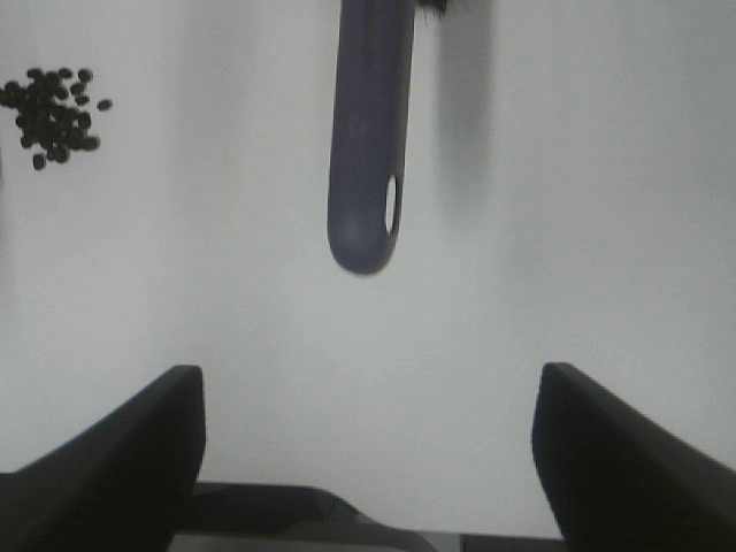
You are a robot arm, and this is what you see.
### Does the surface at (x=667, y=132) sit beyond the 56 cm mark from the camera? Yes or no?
No.

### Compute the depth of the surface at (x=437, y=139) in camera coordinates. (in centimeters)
Approx. 34 cm.

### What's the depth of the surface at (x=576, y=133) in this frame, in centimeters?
Approx. 32 cm.

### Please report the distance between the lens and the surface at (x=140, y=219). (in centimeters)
Approx. 39 cm.

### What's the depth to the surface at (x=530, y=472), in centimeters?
Approx. 34 cm.

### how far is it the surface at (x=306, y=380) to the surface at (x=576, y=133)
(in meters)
Approx. 0.22 m.

